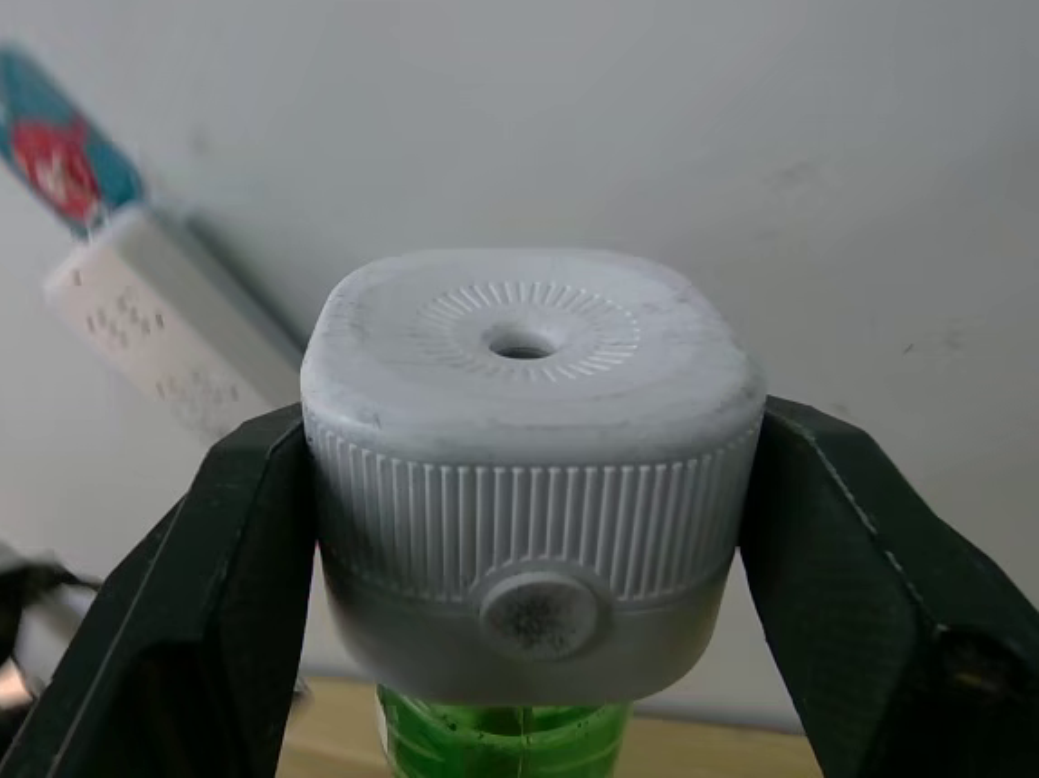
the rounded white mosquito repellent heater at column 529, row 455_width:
5cm
